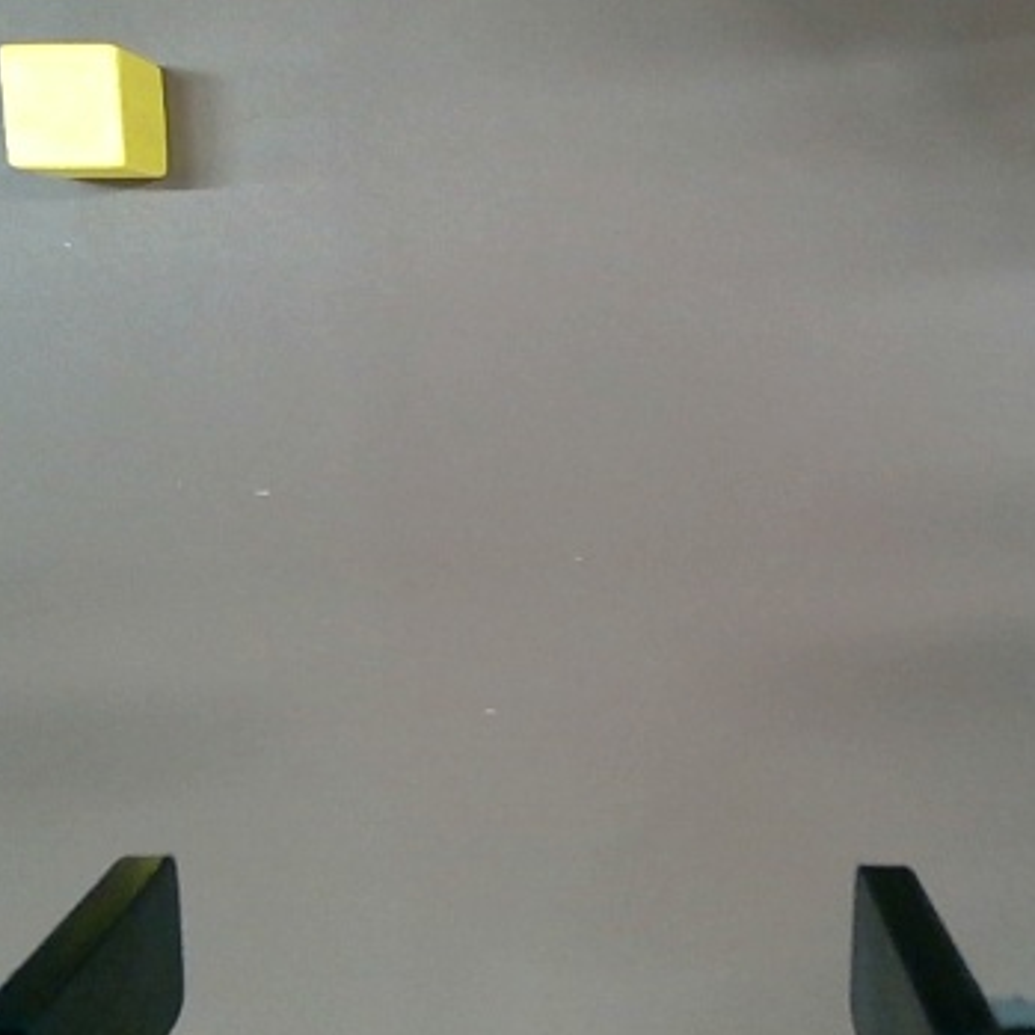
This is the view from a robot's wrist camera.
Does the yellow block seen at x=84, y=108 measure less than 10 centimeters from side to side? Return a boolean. True
